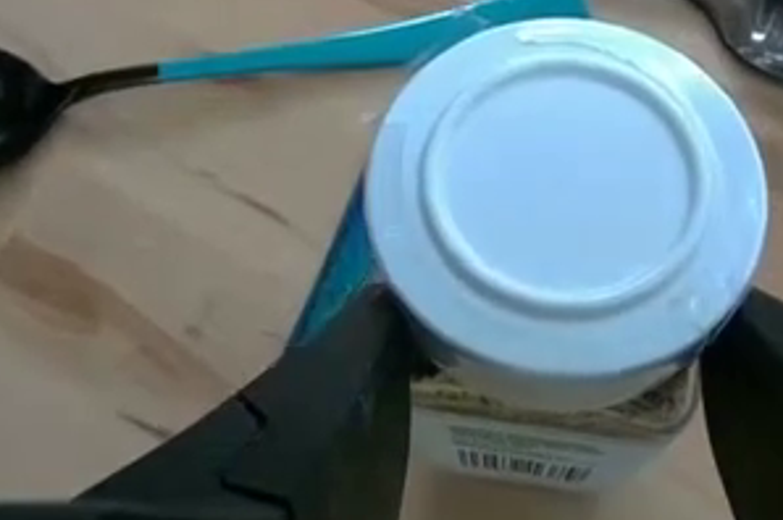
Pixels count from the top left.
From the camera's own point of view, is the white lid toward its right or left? Right
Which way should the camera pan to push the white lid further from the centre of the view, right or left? Left
